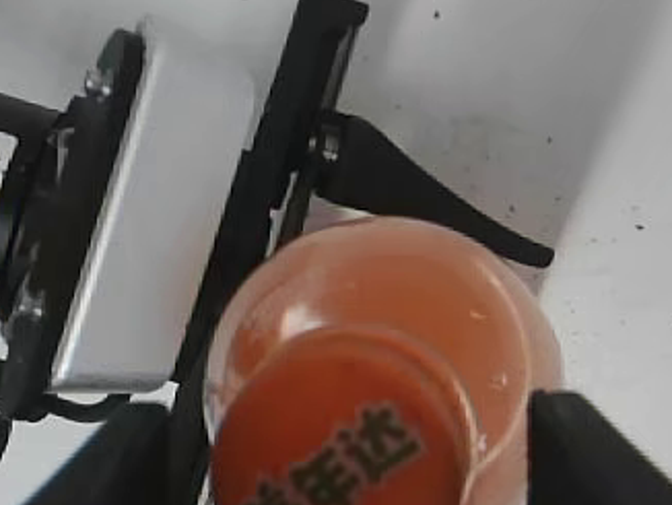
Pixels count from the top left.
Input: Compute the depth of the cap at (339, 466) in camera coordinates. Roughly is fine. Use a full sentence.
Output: The cap at (339, 466) is at a depth of 11 centimetres.
